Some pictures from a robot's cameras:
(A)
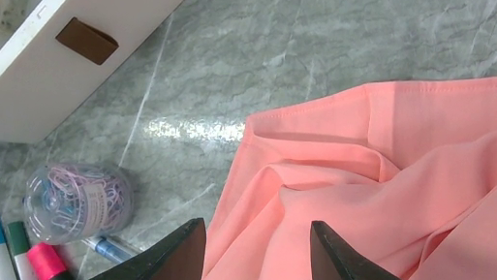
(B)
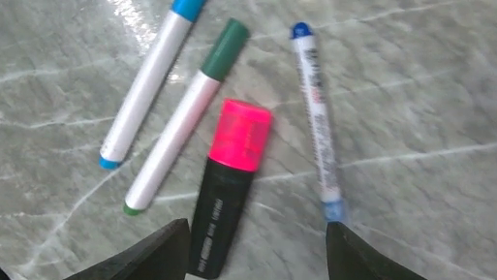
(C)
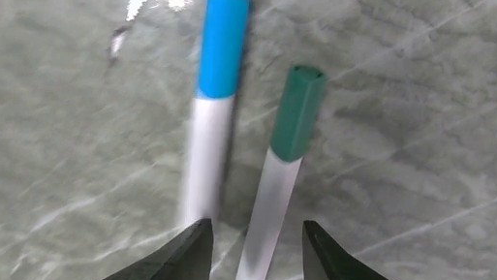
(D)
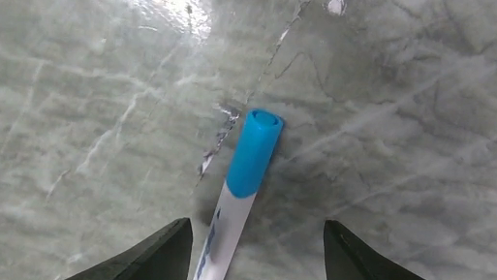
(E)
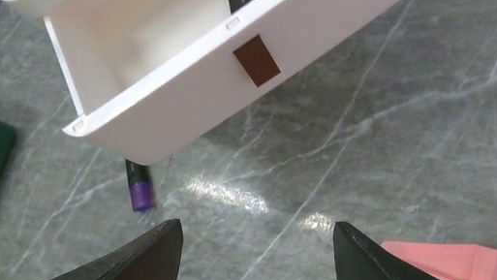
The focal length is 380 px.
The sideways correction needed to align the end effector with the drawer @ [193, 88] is 4.7 centimetres to the left.
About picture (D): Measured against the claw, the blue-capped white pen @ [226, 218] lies left.
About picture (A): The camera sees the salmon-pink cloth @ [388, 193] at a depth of 19.8 centimetres.
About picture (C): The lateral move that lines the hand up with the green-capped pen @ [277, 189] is 0.8 centimetres to the right.
